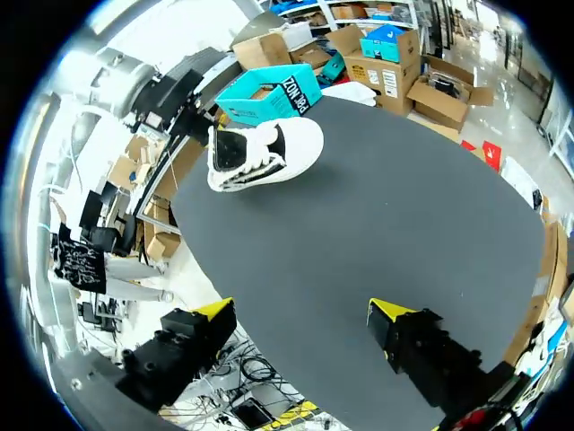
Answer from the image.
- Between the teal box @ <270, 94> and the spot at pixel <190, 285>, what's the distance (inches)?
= 66.7
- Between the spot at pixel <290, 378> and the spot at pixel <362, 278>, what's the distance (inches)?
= 10.4
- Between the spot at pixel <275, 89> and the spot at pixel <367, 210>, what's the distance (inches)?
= 15.9
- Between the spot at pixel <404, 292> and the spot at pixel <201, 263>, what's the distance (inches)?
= 20.5
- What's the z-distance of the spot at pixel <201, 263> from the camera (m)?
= 0.497
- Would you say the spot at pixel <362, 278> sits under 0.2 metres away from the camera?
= no
